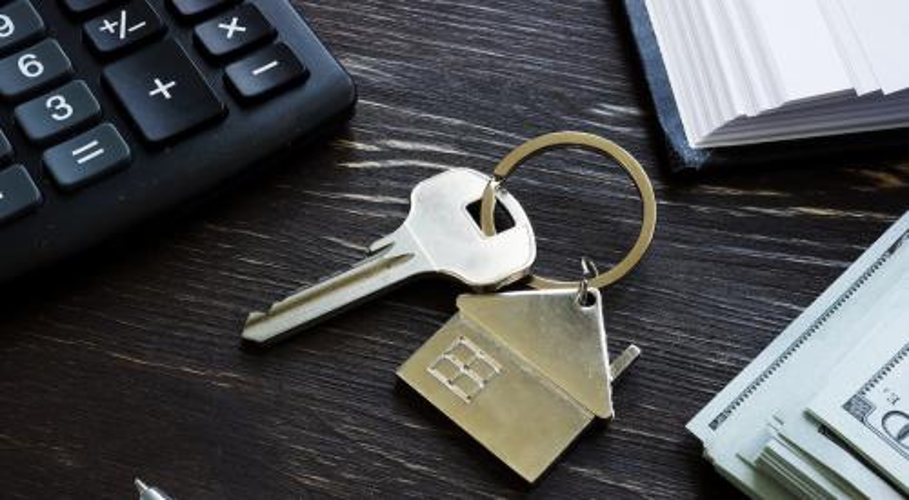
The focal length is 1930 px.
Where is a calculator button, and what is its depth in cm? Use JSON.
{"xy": [162, 91], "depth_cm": 34.2}
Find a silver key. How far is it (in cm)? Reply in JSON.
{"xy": [415, 257], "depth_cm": 34.3}
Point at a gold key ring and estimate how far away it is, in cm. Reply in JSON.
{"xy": [597, 148], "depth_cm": 35.2}
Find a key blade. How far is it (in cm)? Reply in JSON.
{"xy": [333, 295], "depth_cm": 33.8}
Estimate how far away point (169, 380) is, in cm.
33.3
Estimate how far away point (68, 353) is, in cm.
33.5
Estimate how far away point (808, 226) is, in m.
0.35
